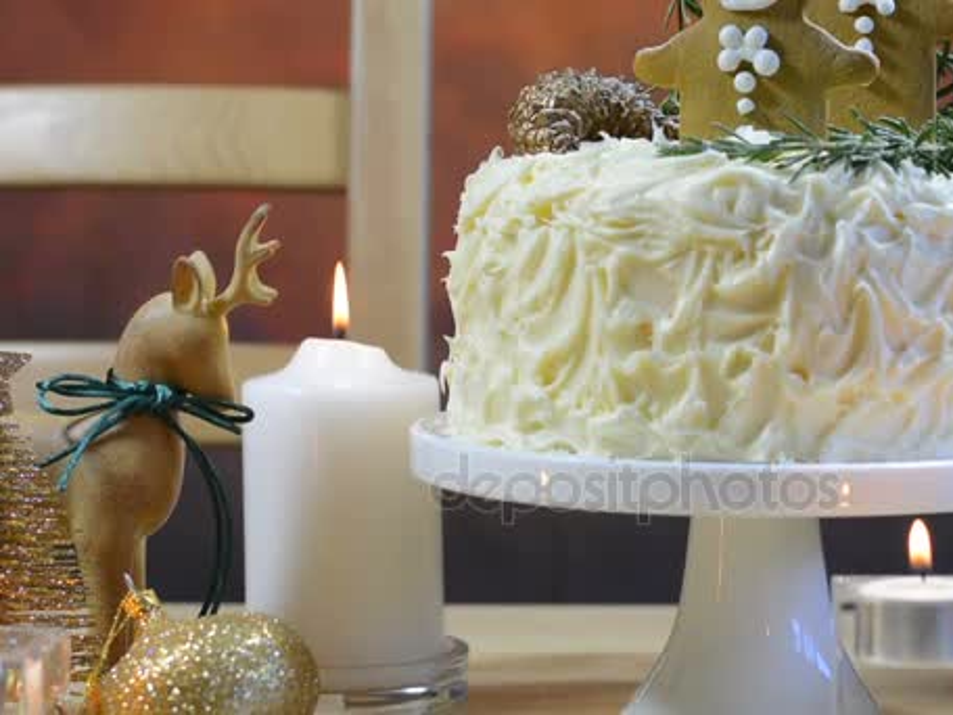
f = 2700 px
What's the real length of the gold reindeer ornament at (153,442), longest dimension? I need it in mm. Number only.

156

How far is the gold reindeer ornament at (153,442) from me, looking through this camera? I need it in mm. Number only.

945

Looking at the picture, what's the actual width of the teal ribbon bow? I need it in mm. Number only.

79

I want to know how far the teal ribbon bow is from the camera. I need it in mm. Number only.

944

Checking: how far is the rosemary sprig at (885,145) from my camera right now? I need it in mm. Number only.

910

